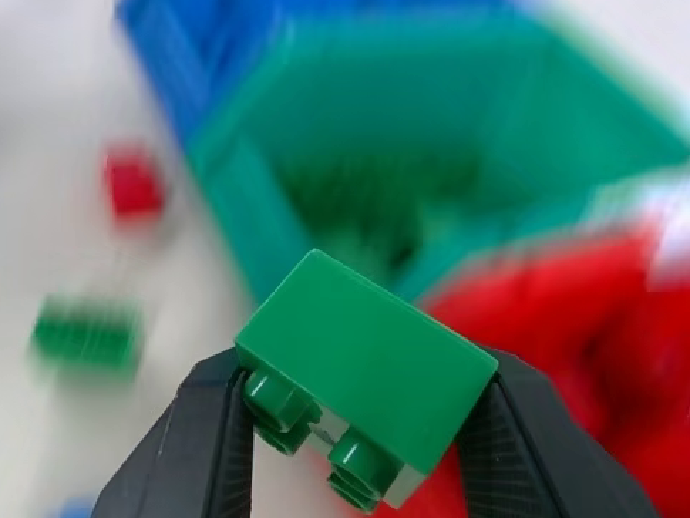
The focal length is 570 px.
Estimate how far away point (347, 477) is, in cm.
8.2
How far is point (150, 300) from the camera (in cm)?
23.3
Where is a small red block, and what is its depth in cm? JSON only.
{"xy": [130, 171], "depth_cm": 23.9}
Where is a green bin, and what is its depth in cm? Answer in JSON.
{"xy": [447, 171], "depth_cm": 26.9}
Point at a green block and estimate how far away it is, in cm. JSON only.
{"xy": [354, 372], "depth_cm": 8.1}
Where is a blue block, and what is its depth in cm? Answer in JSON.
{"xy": [235, 19], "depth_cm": 29.9}
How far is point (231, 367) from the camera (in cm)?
8.8
